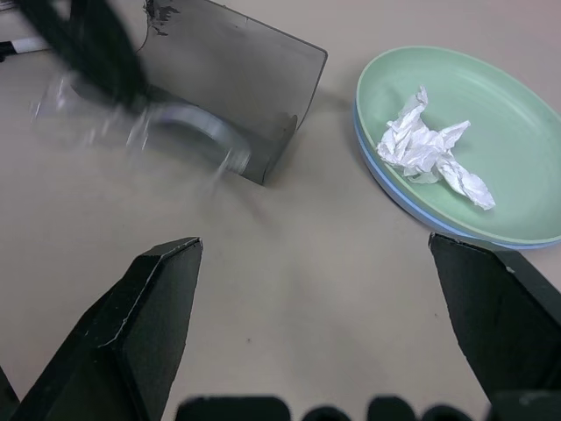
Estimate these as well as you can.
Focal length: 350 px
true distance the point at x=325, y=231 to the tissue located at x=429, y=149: 2.9 inches
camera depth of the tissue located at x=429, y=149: 7.3 inches
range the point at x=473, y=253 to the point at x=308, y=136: 5.7 inches
